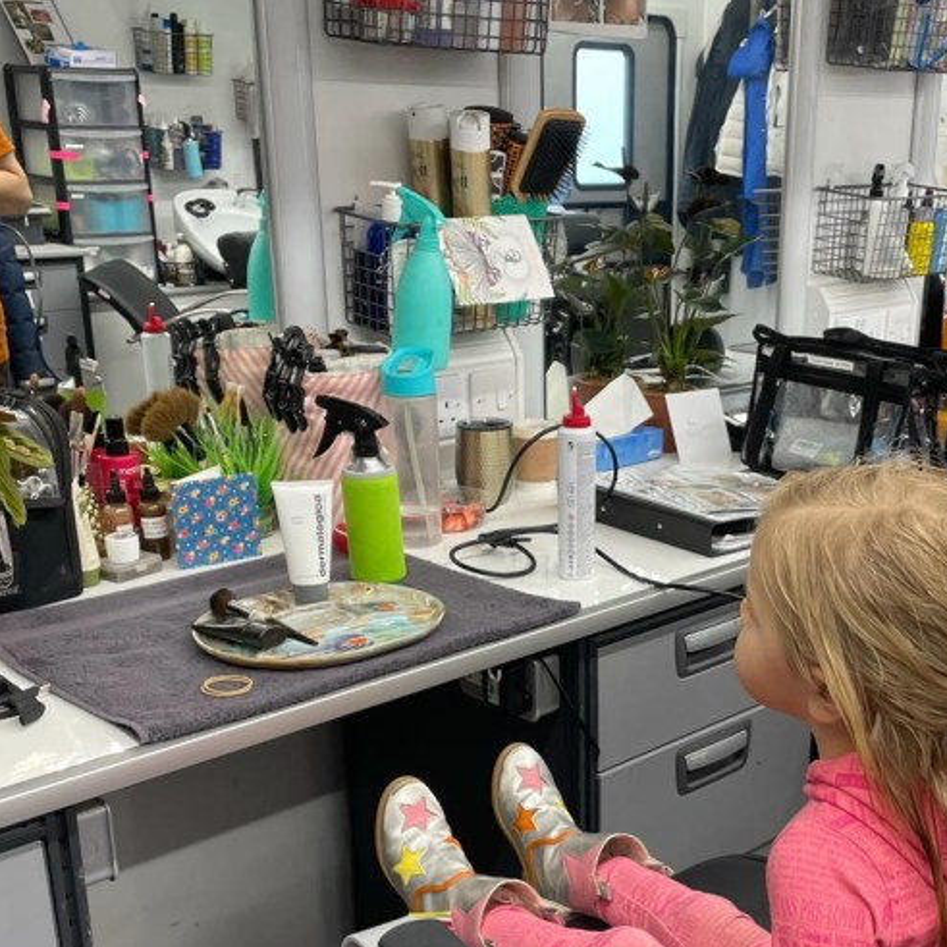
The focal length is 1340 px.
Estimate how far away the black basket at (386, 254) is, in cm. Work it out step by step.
Opposite edges: (340, 264), (553, 273)
Physical span across the view ≈ 33.0 cm
Span in pixels = √((553 − 340)² + (273 − 264)²) = 213 px
Depth = focal length × physical span ÷ span in pixels = 1340 × 33.0 ÷ 213 = 207.6 cm
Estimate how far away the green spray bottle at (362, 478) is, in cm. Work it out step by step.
Opposite edges: (344, 399), (379, 584)
Physical span across the view ≈ 24.8 cm
Span in pixels = √((379 − 344)² + (584 − 399)²) = 188 px
Depth = focal length × physical span ÷ span in pixels = 1340 × 24.8 ÷ 188 = 176.8 cm
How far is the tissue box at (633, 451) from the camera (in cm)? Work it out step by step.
Opposite edges: (596, 453), (663, 441)
Physical span across the view ≈ 11.9 cm
Span in pixels = √((663 − 596)² + (453 − 441)²) = 68 px
Depth = focal length × physical span ÷ span in pixels = 1340 × 11.9 ÷ 68 = 234.5 cm
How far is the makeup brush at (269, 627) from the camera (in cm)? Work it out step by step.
Opposite edges: (216, 590), (314, 646)
Physical span across the view ≈ 13.5 cm
Span in pixels = √((314 − 216)² + (646 − 590)²) = 113 px
Depth = focal length × physical span ÷ span in pixels = 1340 × 13.5 ÷ 113 = 160.1 cm
